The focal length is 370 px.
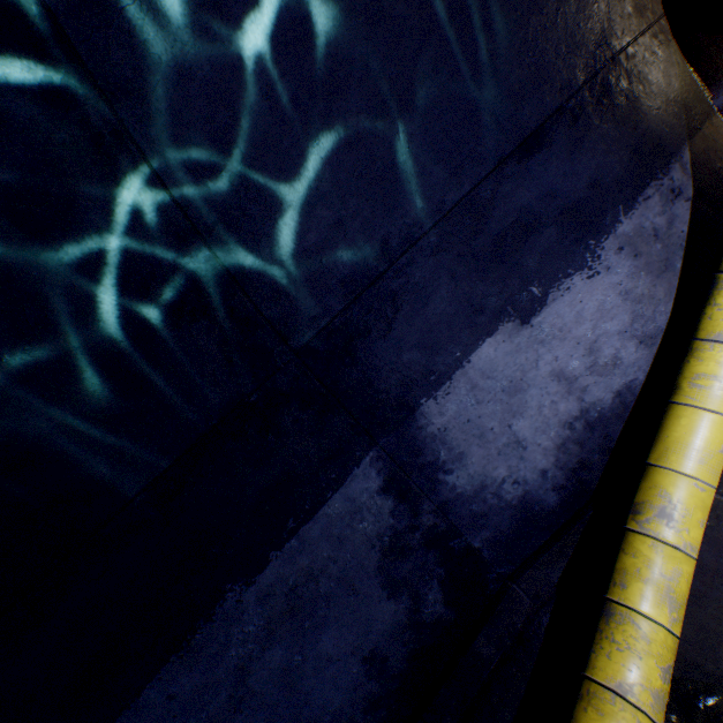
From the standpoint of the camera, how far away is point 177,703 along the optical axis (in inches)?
90.0

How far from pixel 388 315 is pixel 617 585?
2334 mm

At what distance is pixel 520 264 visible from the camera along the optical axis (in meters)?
2.86

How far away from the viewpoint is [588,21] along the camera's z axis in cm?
258

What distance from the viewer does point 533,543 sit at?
3035mm

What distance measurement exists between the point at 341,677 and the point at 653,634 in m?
2.01

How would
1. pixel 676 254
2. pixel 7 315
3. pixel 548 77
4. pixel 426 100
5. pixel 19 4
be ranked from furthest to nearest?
1. pixel 676 254
2. pixel 548 77
3. pixel 426 100
4. pixel 7 315
5. pixel 19 4

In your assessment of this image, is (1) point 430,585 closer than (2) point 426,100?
No

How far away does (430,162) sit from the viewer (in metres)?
2.61

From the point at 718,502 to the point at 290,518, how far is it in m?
3.11

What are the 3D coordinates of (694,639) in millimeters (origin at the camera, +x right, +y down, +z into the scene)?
(2086, 1740, 2295)

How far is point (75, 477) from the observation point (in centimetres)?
221

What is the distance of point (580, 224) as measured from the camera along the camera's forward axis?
2.81 metres

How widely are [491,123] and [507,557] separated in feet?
10.9

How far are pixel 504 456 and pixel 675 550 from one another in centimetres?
114

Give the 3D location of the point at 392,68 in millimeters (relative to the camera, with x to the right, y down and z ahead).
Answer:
(193, -1805, 2278)

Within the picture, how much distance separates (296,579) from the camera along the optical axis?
263 centimetres

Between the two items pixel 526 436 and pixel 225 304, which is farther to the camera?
pixel 526 436

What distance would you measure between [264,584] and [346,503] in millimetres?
769

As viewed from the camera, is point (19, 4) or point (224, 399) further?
point (224, 399)

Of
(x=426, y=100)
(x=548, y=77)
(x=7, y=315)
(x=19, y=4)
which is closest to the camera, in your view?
(x=19, y=4)

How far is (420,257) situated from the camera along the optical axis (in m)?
2.78

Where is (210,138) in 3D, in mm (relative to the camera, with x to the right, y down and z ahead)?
(-821, -1209, 2012)
